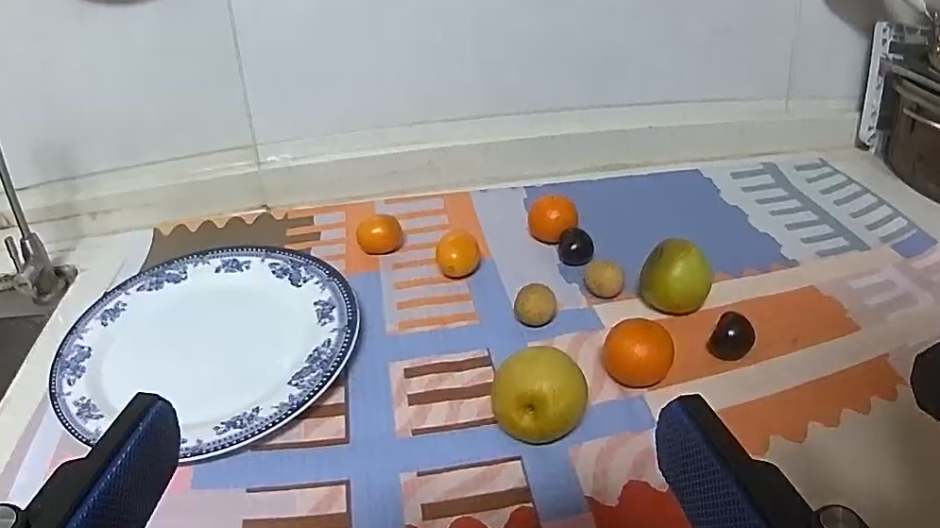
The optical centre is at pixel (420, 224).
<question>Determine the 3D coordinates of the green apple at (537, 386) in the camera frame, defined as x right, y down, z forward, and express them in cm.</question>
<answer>(5.7, 7.3, 26.5)</answer>
